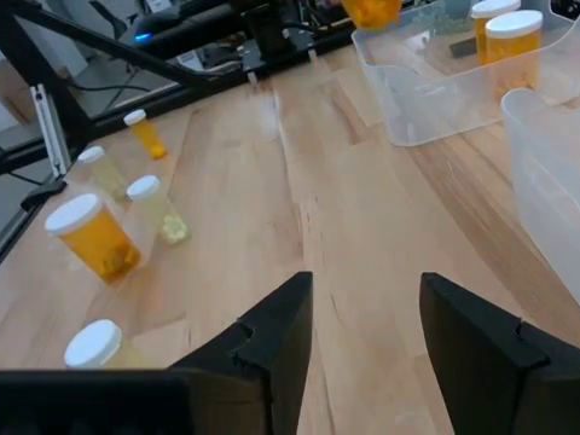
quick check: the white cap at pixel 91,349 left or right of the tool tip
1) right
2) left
2

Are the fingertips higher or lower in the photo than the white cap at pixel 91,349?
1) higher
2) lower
1

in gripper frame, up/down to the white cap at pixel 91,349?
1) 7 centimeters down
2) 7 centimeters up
1

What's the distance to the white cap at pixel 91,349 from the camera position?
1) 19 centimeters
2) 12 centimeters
1

